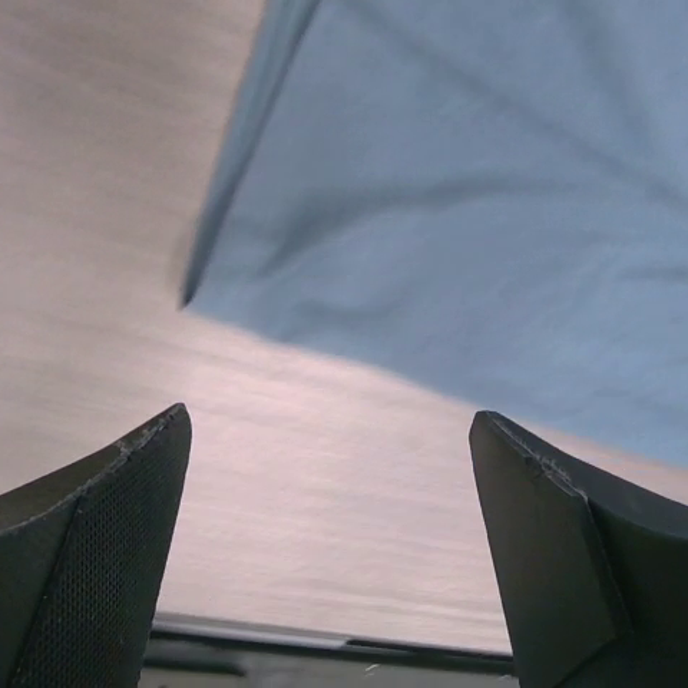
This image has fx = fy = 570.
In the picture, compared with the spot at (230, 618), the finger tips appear higher.
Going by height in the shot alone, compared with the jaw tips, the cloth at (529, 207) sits higher.
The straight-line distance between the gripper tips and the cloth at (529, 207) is 210 millimetres.
